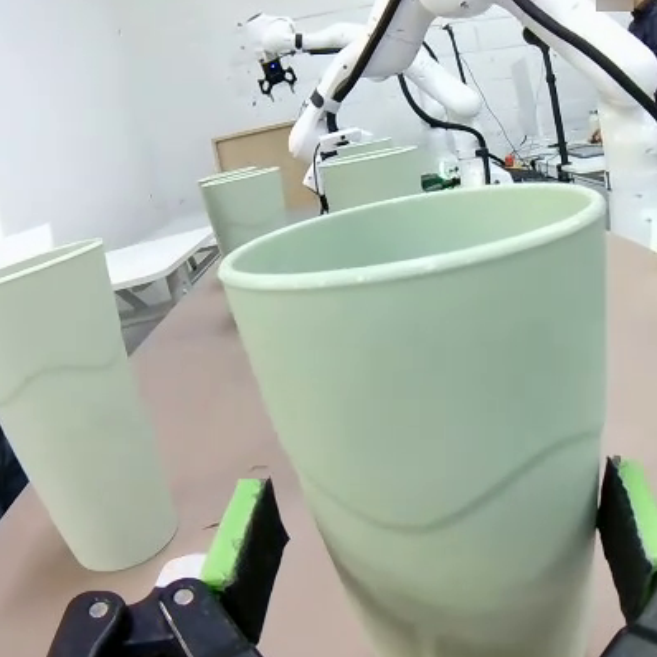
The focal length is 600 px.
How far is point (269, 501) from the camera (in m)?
0.13
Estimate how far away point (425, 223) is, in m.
0.17
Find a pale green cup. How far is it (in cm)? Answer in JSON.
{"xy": [438, 405], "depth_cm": 10.1}
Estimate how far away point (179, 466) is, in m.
0.36
